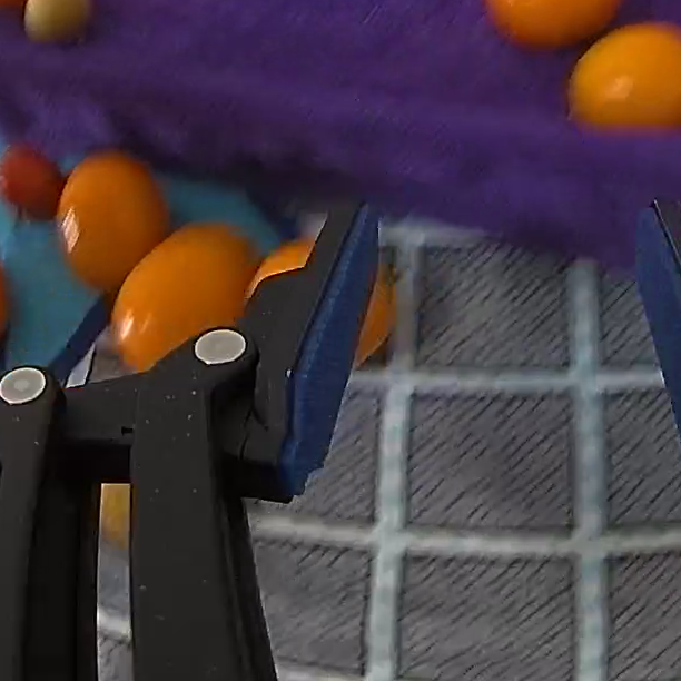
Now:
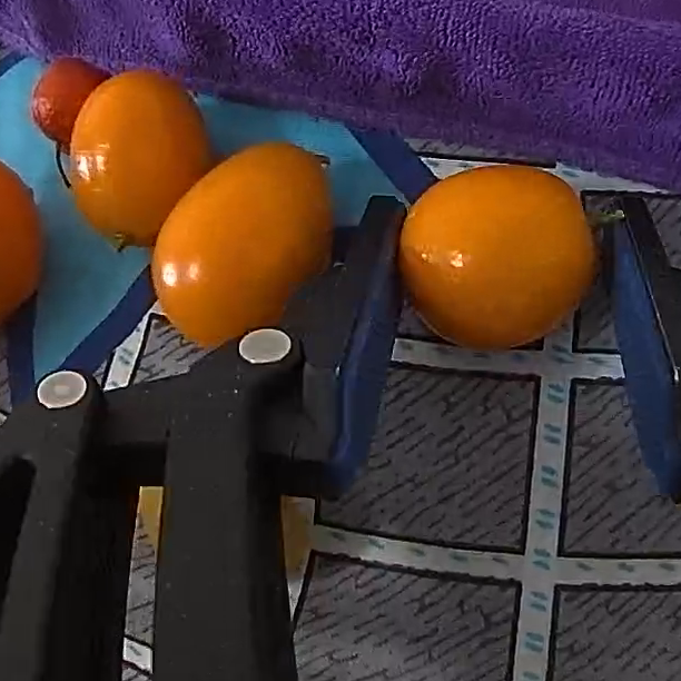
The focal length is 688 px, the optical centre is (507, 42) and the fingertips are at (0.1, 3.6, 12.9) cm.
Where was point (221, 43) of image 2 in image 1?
[140, 130]
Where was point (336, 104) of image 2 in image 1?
[235, 176]
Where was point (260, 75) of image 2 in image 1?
[173, 153]
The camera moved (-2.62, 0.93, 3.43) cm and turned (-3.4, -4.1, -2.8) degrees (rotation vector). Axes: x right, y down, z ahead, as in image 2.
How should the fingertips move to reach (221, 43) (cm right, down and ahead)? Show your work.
In image 1: (140, 130)
Lens distortion: too large to triangulate
Depth ≈ 13.7 cm
Right of the camera ≈ -6.0 cm
Down from the camera ≈ 0.0 cm
Offset = (right, down, depth) - fingertips = (-6.0, 0.0, 13.7) - (0.1, 3.6, 12.9) = (-6.1, -3.6, 0.8) cm
If I closed now, would that point be between the fingertips? no
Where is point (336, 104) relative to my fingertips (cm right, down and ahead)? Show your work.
In image 1: (235, 176)
Lens distortion: too large to triangulate
Depth ≈ 14.0 cm
Right of the camera = (x - centre x) × depth / focal length = (336 - 507) × 14.0 / 688 = -3.5 cm
Down from the camera = (y - centre y) × depth / focal length = (104 - 42) × 14.0 / 688 = 1.3 cm
Offset = (right, down, depth) - fingertips = (-3.5, 1.3, 14.0) - (0.1, 3.6, 12.9) = (-3.6, -2.3, 1.1) cm
If I closed now, would that point be between the fingertips? no
